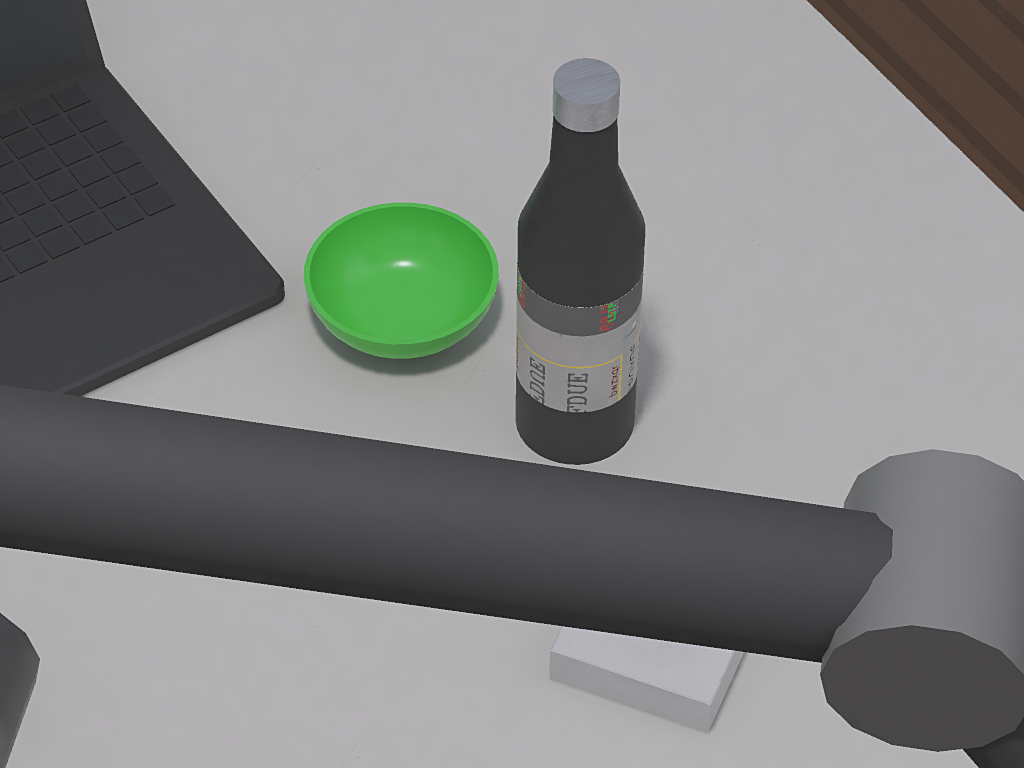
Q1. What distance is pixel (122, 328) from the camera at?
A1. 1.51 metres

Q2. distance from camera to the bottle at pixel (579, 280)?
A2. 1.36 metres

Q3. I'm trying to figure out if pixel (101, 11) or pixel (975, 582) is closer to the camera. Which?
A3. pixel (975, 582)

